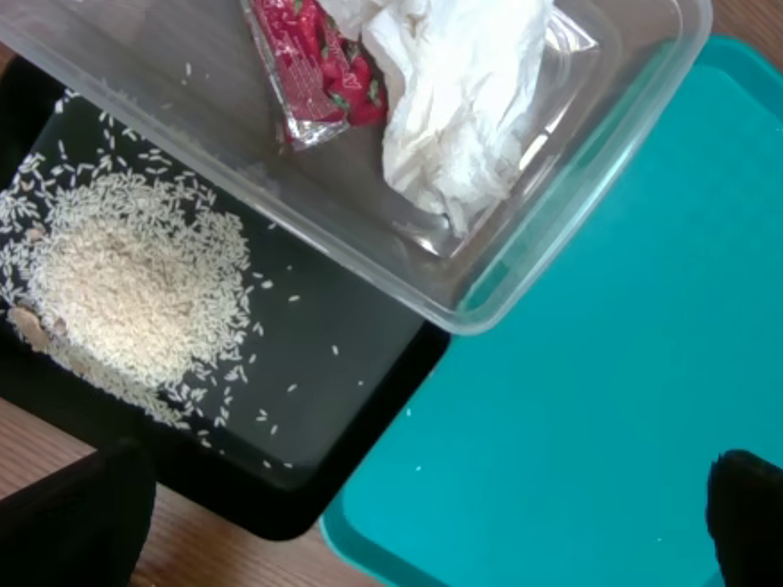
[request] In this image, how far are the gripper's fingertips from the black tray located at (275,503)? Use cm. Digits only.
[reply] 33.3
